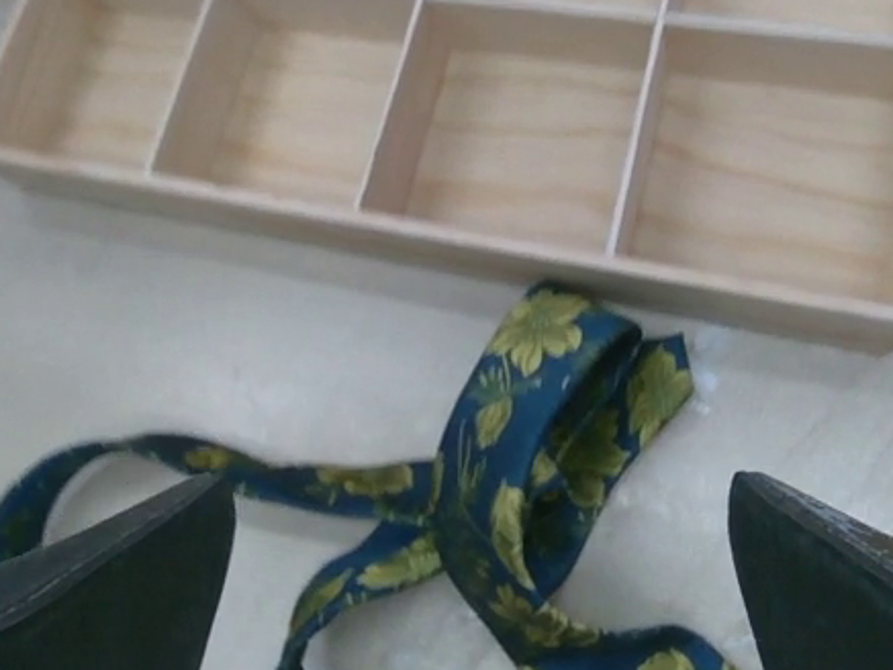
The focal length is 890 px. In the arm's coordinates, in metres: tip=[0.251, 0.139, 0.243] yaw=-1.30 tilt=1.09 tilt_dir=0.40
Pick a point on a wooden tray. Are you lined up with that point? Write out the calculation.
Wooden tray: at (481, 19)
Spot straight below the gripper: (616, 540)
Offset right in the picture ≈ -0.045 m
Offset up in the picture ≈ 0.230 m
Picture right, in the arm's axes = (cos(yaw), sin(yaw)) = (cos(-1.30), sin(-1.30)) = (0.267, -0.964)
Picture up, in the arm's axes = (-sin(yaw), cos(yaw)) = (0.964, 0.267)
Move = offset right * picture right + offset up * picture up = -0.045 * (0.267, -0.964) + 0.230 * (0.964, 0.267) = (0.210, 0.105) m
New position = tip + move = (0.251, 0.139) + (0.210, 0.105) = (0.461, 0.244) m
Distance to move = sqrt(0.210^2 + 0.105^2) = 0.235 m
Lined up (within 0.02 m)? 0.235 >= 0.02, so no
